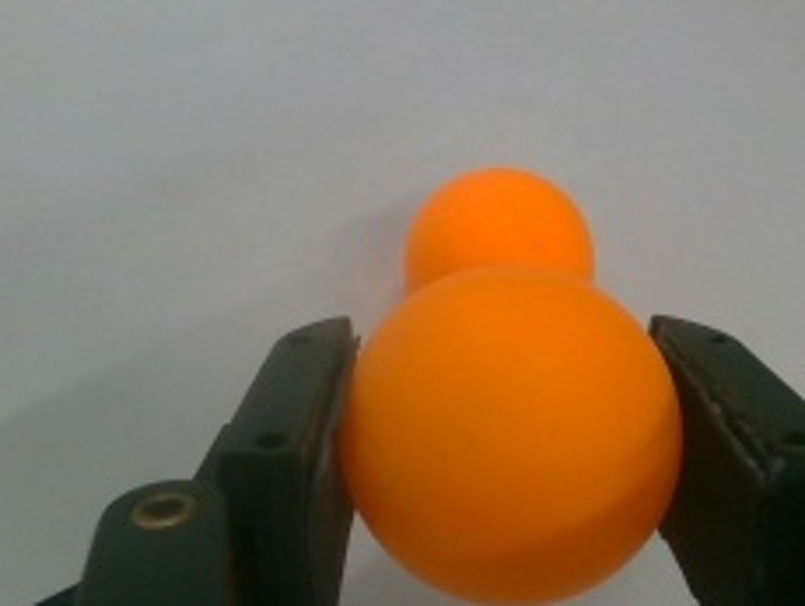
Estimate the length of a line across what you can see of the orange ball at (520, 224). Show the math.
True size ≈ 3.5 cm
Endpoints: (412, 231), (583, 221)
Size in pixels = √((583 − 412)² + (231 − 221)²) = 171 px
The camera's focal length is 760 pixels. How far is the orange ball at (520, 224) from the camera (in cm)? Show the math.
Depth = focal length × true size ÷ size in pixels = 760 × 3.5 ÷ 171 = 15.6 cm
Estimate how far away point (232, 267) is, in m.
0.17
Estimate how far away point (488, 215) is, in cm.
14.8
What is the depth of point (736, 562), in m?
0.07
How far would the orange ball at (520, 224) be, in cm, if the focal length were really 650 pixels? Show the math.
Depth = focal length × true size ÷ size in pixels = 650 × 3.5 ÷ 171 = 13.3 cm
